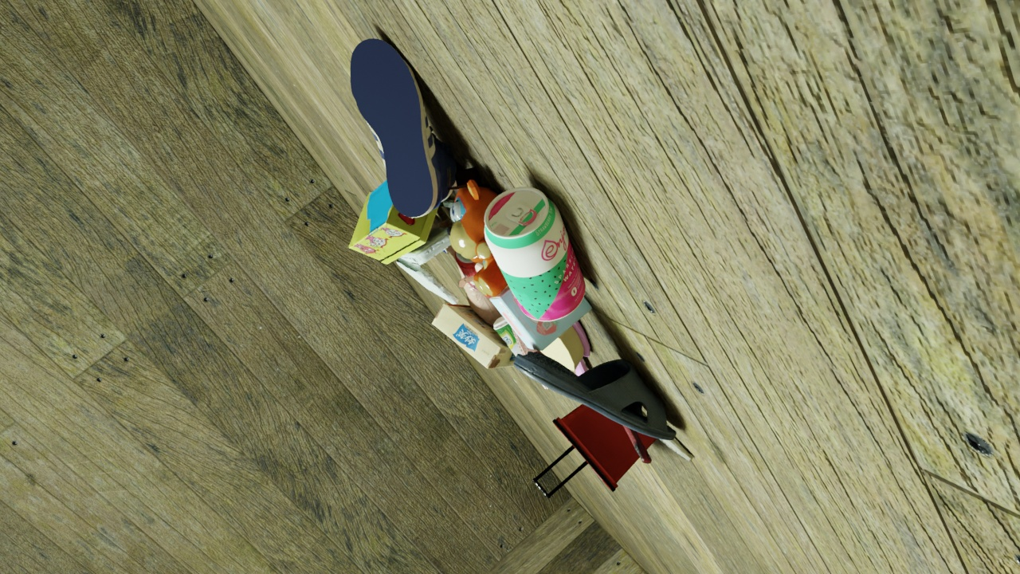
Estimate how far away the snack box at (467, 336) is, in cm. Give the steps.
Edges: (441, 307), (511, 364)
Real size parallel to the image plane ≈ 18.7 cm
Size in the image = √((511 − 441)² + (364 − 307)²) = 90 px
Focal length ≈ 730 px
Distance = focal length × real size / size in the image = 730 × 18.7 / 90 = 151.7 cm
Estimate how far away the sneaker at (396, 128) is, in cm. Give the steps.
Edges: (369, 39), (432, 211)
Real size parallel to the image plane ≈ 25.0 cm
Size in the image = √((432 − 369)² + (211 − 39)²) = 183 px
Distance = focal length × real size / size in the image = 730 × 25.0 / 183 = 99.7 cm
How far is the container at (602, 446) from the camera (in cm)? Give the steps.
Edges: (553, 420), (638, 460)
Real size parallel to the image plane ≈ 15.5 cm
Size in the image = √((638 − 553)² + (460 − 420)²) = 94 px
Distance = focal length × real size / size in the image = 730 × 15.5 / 94 = 120.4 cm
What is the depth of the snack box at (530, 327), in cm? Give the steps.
Edges: (494, 306), (591, 306)
Real size parallel to the image plane ≈ 13.3 cm
Size in the image = 591 − 494 = 97 px
Distance = focal length × real size / size in the image = 730 × 13.3 / 97 = 100.1 cm
